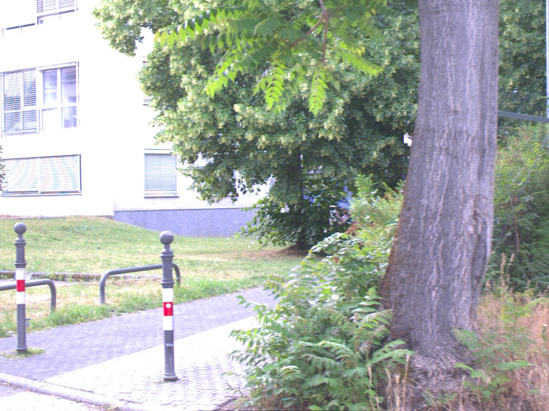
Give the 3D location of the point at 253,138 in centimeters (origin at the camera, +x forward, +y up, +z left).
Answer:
(2304, 131, 42)

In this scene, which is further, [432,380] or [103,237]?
[103,237]

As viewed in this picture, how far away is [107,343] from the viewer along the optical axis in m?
10.6

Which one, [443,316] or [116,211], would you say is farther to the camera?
[116,211]

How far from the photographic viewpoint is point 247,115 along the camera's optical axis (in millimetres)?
23234

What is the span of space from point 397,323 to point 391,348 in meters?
0.20

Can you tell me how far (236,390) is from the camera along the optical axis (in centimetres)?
761

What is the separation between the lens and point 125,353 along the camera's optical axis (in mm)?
9799

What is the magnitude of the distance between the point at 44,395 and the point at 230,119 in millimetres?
14360

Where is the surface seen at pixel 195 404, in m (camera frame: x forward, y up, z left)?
(7.59, -1.28, 0.51)

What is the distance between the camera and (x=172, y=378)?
8503mm

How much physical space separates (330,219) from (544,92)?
5651 millimetres

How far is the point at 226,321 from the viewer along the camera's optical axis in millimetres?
11978

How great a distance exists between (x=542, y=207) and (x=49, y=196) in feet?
108

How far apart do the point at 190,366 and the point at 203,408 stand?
1.85 m

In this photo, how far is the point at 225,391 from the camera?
8.11 m

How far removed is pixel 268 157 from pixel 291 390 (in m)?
16.0

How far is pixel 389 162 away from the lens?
72.9ft

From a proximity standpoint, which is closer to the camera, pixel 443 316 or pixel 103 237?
pixel 443 316

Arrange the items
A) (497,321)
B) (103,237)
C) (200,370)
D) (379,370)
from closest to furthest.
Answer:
1. (379,370)
2. (497,321)
3. (200,370)
4. (103,237)

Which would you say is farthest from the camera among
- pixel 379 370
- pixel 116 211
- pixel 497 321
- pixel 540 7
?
pixel 116 211

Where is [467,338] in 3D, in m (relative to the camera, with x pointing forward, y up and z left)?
(6.65, -0.75, -1.09)

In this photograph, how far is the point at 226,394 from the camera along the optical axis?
784 cm
